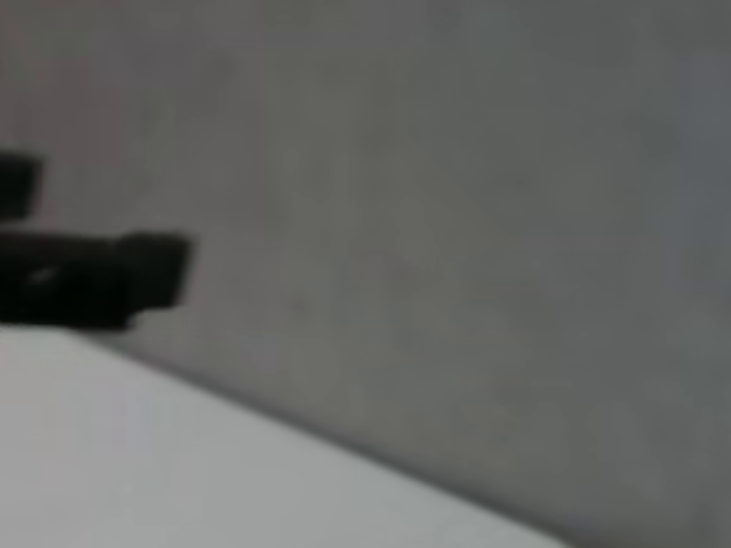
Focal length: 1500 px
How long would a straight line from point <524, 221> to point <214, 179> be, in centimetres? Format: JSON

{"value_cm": 19.1}

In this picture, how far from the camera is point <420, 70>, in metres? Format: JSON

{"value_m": 0.672}

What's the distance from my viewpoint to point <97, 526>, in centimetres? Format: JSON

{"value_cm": 65.4}

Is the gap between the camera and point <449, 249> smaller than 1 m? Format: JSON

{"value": true}

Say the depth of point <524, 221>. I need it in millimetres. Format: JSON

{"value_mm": 655}

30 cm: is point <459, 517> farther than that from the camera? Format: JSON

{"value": true}

